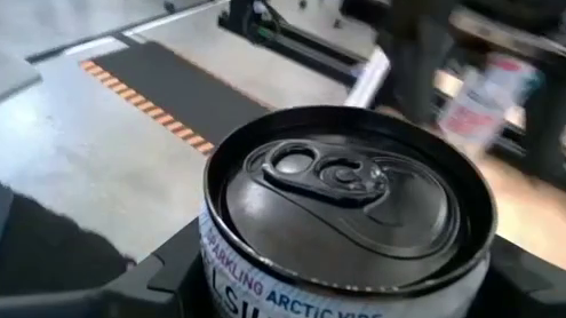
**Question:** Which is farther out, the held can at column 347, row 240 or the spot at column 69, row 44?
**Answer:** The spot at column 69, row 44.

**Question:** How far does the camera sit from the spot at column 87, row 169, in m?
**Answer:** 1.37 m.

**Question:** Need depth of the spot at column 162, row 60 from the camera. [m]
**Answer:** 2.03 m.

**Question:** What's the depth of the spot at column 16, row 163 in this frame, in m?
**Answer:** 1.33 m.

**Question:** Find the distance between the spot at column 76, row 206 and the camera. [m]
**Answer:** 1.25 m.

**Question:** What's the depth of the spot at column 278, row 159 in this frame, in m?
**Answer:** 0.08 m.

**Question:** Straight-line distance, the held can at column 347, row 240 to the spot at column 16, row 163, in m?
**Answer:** 1.60 m.

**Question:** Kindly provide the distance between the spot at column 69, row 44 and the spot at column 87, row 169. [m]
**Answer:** 0.98 m.

